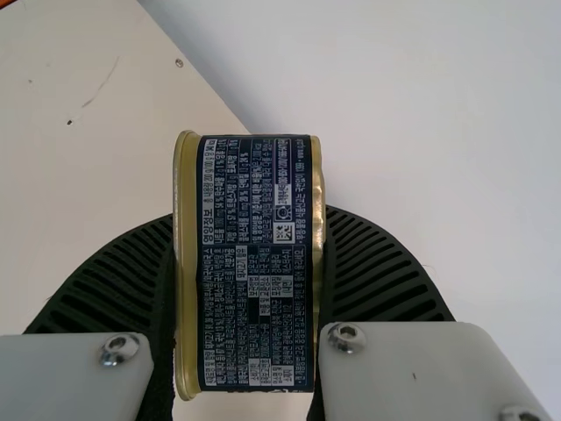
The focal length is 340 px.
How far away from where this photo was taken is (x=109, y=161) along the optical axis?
1.517 feet

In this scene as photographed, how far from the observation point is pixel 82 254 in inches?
16.83

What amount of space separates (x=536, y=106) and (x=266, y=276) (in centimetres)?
53.0

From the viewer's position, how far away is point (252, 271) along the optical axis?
0.338 ft

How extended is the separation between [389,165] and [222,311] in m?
0.60

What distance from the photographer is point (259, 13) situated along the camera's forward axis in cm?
51.6

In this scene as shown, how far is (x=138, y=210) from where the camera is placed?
1.594 feet

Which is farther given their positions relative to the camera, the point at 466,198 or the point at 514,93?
the point at 466,198

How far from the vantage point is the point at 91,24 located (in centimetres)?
46.6

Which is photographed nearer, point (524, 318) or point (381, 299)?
point (381, 299)

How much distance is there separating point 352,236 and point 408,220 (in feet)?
2.24

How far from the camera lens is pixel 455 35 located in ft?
1.44

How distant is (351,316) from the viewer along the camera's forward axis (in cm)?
7.8

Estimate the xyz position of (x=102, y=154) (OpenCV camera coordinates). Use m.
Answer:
(-0.239, -0.067, 0.458)

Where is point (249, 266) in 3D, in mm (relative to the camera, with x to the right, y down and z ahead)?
(-9, 18, 103)

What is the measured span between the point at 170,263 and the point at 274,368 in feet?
0.15

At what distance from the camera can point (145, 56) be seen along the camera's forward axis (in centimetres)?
51.8

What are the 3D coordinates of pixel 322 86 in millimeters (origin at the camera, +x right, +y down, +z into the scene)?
(70, -199, 574)

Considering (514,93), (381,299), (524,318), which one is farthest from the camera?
(524,318)

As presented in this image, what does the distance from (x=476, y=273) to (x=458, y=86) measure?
0.48m

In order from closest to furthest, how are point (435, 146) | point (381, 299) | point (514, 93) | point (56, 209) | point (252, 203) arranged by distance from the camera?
point (381, 299) → point (252, 203) → point (56, 209) → point (514, 93) → point (435, 146)

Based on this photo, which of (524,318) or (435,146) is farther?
(524,318)

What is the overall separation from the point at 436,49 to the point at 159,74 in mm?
408
